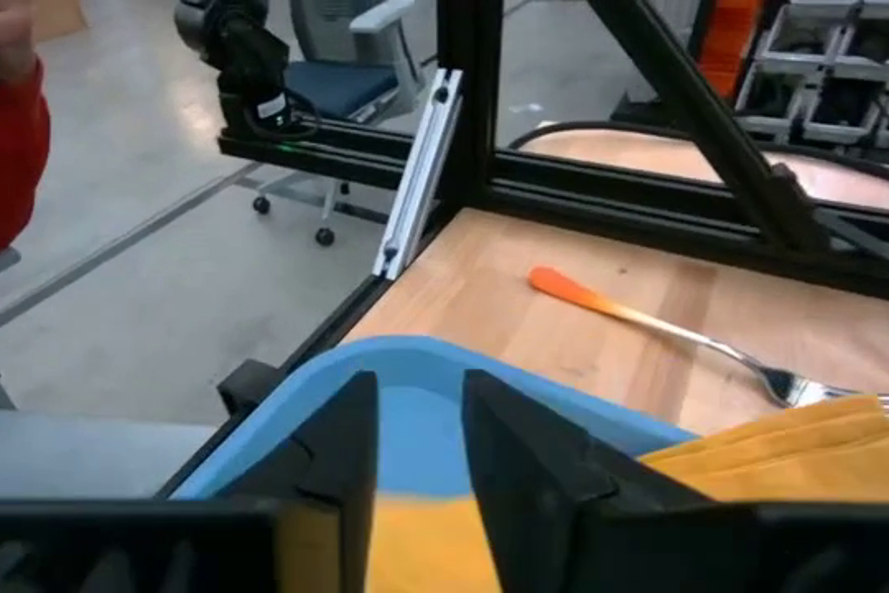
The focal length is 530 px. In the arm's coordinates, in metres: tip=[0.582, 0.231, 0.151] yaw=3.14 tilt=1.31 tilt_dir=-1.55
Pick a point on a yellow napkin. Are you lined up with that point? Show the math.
Yellow napkin: pixel (442, 562)
Spot straight below the gripper: below the image
Offset right in the image ~ 0.006 m
Offset up in the image ~ 0.033 m
Image right, in the arm's axes = (cos(yaw), sin(yaw)) = (cos(3.14), sin(3.14)) = (-1.000, 0.002)
Image up, in the arm's axes = (-sin(yaw), cos(yaw)) = (-0.002, -1.000)
Move = offset right * image right + offset up * image up = 0.006 * (-1.000, 0.002) + 0.033 * (-0.002, -1.000) = (-0.006, -0.033) m
Target = tip + move = (0.582, 0.231) + (-0.006, -0.033) = (0.576, 0.198) m
Length of the move = sqrt((-0.006)**2 + (-0.033)**2) = 0.034 m
Lined up (within 0.02 m)? 0.034 >= 0.02, so no
